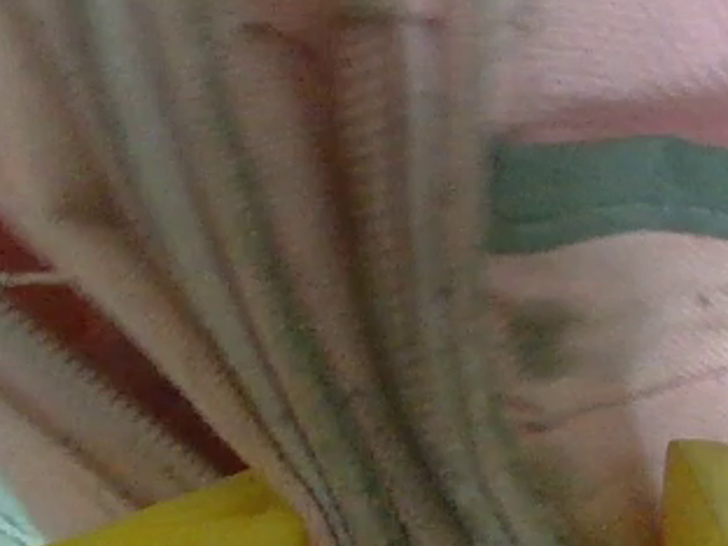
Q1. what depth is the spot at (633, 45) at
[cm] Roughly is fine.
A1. 9 cm.

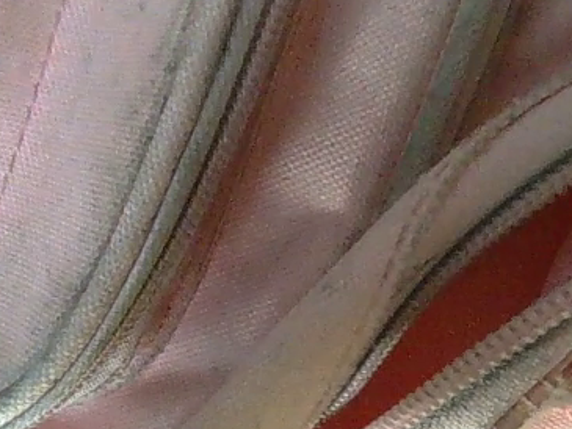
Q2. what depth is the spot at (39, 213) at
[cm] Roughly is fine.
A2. 10 cm.

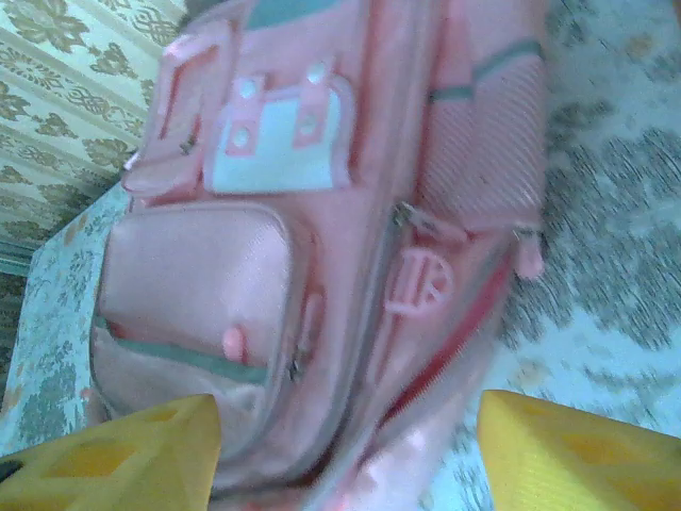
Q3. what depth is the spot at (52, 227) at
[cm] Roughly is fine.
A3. 71 cm.

